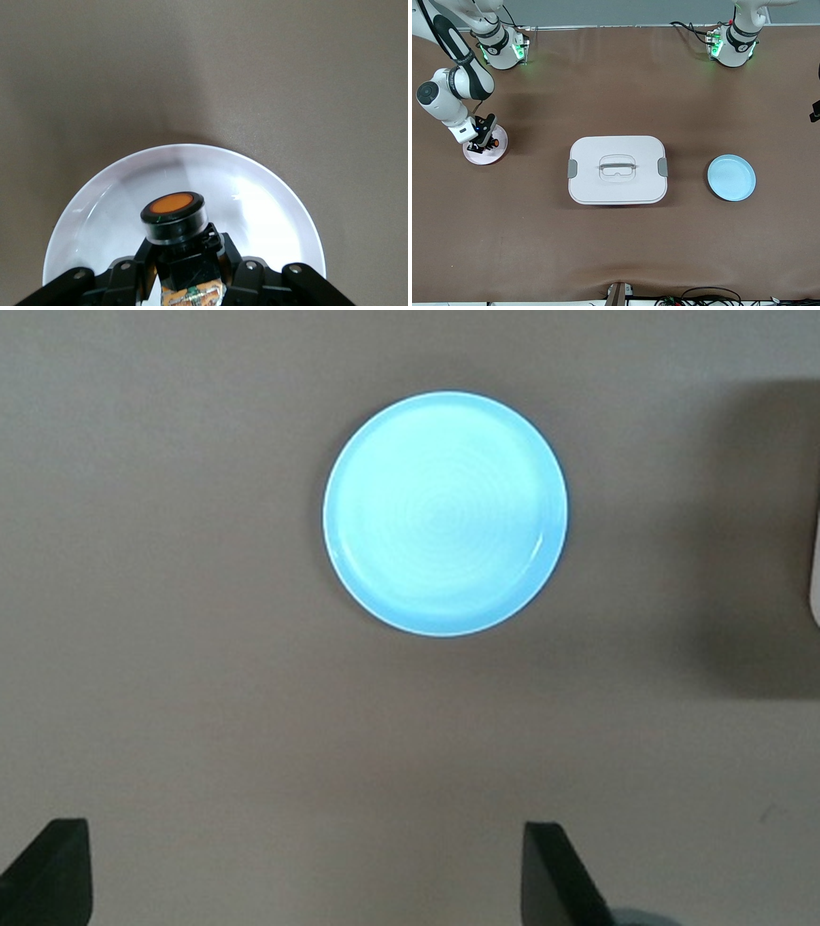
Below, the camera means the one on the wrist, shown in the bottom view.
What's the z-distance of the blue plate seen at (445, 513) from the camera?
(A) 13.2 cm (B) 6.3 cm (C) 27.5 cm (D) 57.4 cm
D
How far is pixel (652, 376) from pixel (508, 446)?
(A) 6.0 cm (B) 2.9 cm (C) 12.4 cm
C
Is pixel (801, 622) farther from the camera than pixel (101, 342), or is it the other way around?
(A) pixel (801, 622) (B) pixel (101, 342)
A
